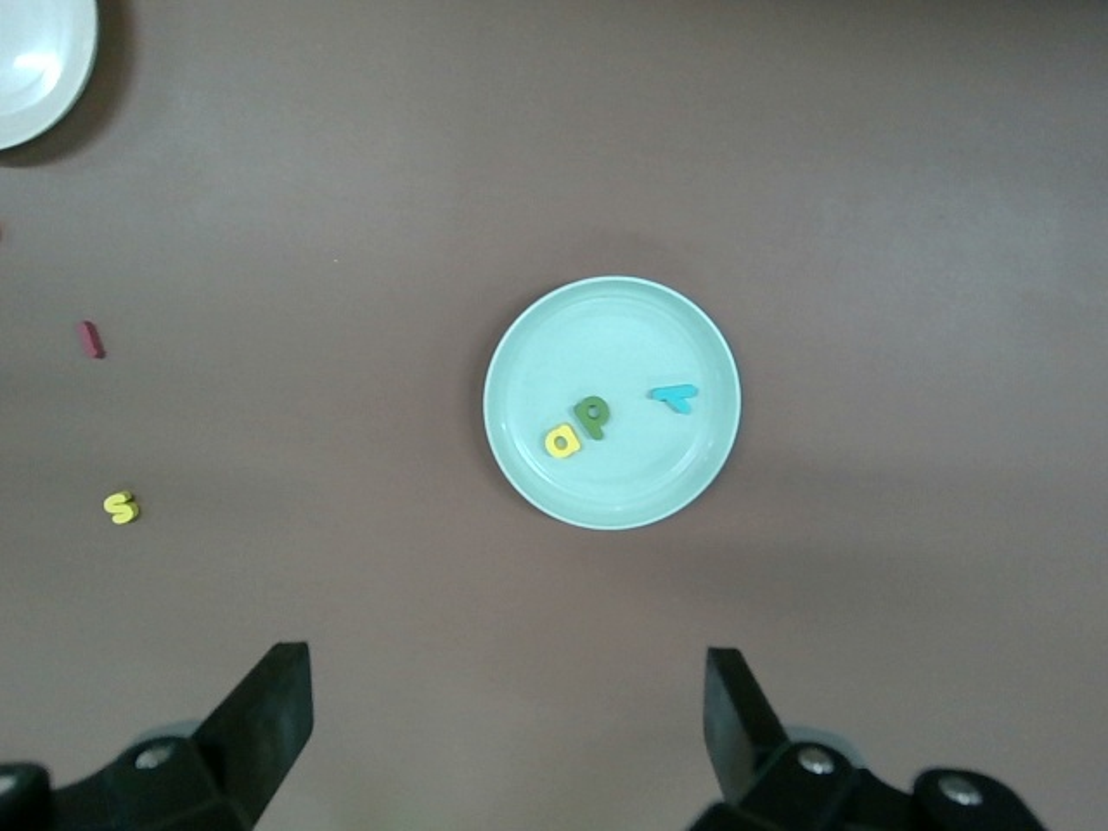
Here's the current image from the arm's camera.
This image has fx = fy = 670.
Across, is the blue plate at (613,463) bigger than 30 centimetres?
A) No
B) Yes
A)
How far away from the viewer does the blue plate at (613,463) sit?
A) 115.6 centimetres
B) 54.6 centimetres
B)
